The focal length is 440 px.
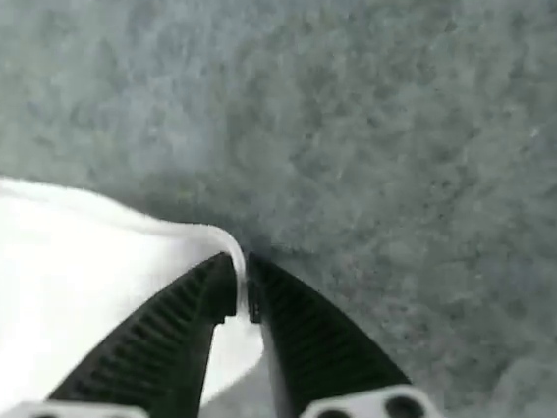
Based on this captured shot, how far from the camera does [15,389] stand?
0.428 ft

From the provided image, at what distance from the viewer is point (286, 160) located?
0.368 ft

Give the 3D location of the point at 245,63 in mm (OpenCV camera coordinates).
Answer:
(-8, -34, 104)

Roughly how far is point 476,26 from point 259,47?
49mm

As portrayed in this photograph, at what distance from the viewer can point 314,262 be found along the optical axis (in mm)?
123

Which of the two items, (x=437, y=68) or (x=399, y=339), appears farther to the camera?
(x=399, y=339)

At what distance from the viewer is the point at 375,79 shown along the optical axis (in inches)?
4.14

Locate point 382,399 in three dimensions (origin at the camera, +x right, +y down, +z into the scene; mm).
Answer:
(18, 33, 78)

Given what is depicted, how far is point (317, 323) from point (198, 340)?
0.03 meters

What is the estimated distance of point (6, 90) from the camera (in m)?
0.11

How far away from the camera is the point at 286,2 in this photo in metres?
0.10

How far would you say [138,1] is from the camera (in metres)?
0.10

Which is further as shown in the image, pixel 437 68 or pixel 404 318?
pixel 404 318

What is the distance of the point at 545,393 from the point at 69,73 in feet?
0.53

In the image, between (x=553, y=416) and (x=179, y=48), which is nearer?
(x=179, y=48)

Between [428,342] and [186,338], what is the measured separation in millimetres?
75

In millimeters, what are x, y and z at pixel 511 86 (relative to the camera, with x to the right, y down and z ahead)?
(54, -28, 106)

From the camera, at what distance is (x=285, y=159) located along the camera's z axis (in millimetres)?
112

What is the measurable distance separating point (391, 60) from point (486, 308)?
74 mm

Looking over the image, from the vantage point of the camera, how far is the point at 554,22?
10.0 cm
